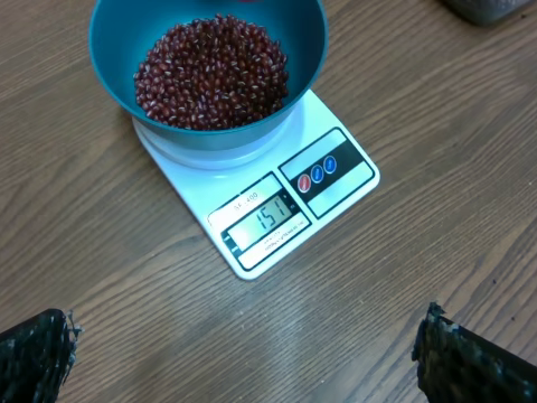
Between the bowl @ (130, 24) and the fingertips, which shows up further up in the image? In the image, the bowl @ (130, 24) appears further up.
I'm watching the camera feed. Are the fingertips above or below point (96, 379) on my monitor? The fingertips appear above point (96, 379) in the shot.
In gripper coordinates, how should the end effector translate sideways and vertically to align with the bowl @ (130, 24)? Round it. In the gripper's frame, pointing the fingers straight at the bowl @ (130, 24) calls for a shift of 4 inches left and 3 inches up.
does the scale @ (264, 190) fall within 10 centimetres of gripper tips No.
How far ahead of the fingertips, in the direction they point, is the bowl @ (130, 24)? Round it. About 10 inches.
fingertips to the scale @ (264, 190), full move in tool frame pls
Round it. Right: 1 inch / down: 2 inches / forward: 8 inches.
